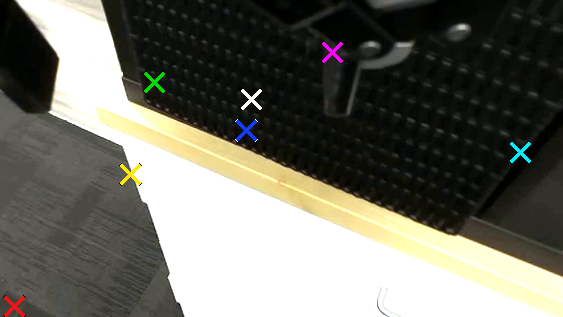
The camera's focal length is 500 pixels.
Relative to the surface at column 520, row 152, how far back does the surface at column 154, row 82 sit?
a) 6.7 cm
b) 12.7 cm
b

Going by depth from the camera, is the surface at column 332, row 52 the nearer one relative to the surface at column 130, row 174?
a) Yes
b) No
a

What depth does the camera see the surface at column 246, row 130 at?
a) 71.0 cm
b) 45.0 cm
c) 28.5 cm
b

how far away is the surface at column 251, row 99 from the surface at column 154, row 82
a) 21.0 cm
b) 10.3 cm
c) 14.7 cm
b

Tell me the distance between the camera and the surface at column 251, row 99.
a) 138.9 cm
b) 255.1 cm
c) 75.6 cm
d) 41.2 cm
d

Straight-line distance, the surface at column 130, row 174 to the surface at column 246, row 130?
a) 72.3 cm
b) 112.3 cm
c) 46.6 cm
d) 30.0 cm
b

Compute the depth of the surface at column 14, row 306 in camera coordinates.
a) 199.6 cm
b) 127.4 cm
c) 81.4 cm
b

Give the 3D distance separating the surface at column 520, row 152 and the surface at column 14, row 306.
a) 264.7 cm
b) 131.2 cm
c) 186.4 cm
b

